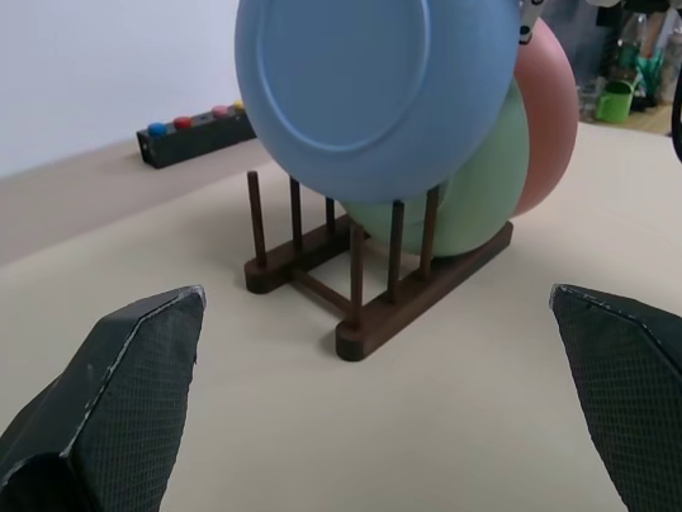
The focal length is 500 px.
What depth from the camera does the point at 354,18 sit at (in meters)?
0.241

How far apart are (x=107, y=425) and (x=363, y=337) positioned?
23.9cm

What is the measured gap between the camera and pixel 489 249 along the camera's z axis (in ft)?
1.263

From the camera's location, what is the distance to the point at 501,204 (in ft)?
1.042

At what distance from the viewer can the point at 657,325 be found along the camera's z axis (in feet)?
0.244

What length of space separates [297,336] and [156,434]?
0.817 feet

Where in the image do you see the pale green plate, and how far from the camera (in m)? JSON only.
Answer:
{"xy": [472, 193], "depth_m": 0.310}

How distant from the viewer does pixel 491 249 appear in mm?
387

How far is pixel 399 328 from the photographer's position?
1.063 feet

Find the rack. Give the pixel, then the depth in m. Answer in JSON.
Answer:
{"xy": [358, 295], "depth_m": 0.297}

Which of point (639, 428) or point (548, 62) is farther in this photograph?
point (548, 62)

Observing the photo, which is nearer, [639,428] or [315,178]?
[639,428]

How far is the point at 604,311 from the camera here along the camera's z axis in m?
0.084

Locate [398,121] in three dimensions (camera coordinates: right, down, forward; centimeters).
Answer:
(2.8, -6.6, 24.6)

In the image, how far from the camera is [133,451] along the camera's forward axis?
68mm

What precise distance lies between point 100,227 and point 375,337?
291mm

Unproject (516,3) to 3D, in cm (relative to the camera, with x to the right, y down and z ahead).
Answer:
(8.4, -12.1, 23.9)

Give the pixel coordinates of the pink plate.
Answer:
(548, 117)

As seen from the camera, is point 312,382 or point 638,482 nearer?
point 638,482
